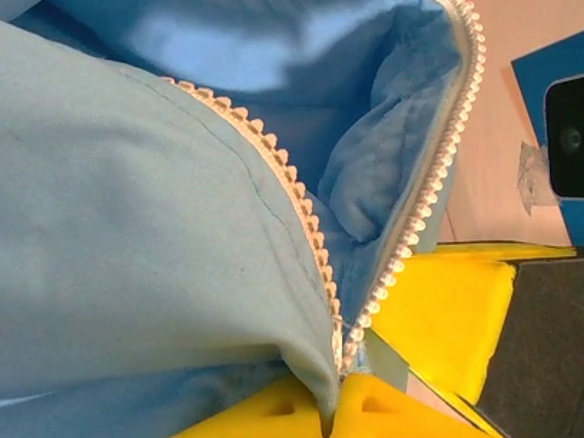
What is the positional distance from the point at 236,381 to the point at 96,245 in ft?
0.10

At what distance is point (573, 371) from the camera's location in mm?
138

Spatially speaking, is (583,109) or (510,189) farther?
(510,189)

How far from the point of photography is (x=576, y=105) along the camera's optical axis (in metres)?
0.18

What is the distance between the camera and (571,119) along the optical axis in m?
0.18

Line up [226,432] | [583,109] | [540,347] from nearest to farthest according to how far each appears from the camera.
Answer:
[226,432] < [540,347] < [583,109]

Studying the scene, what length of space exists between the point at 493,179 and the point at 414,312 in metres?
0.65

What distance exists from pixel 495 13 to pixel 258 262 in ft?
2.51

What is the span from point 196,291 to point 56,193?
0.085 feet

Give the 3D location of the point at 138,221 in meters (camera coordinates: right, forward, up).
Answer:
(-0.023, 0.085, 0.000)

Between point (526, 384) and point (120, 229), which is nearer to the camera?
point (120, 229)

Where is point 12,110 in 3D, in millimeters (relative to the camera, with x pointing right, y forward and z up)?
(-42, 85, 16)

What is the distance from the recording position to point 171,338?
8.4cm

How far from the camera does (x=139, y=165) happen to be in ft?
0.29

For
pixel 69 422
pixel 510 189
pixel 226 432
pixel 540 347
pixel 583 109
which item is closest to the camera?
pixel 226 432

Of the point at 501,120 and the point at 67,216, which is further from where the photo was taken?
the point at 501,120

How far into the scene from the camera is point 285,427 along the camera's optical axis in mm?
76

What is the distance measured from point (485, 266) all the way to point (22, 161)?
0.10 meters

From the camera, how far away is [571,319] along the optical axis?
136 millimetres

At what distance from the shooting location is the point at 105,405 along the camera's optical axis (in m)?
0.10

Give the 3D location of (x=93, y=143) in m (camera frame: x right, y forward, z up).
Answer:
(-0.030, 0.087, 0.012)

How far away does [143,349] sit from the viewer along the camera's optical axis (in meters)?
0.09

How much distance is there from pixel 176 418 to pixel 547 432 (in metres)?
0.10
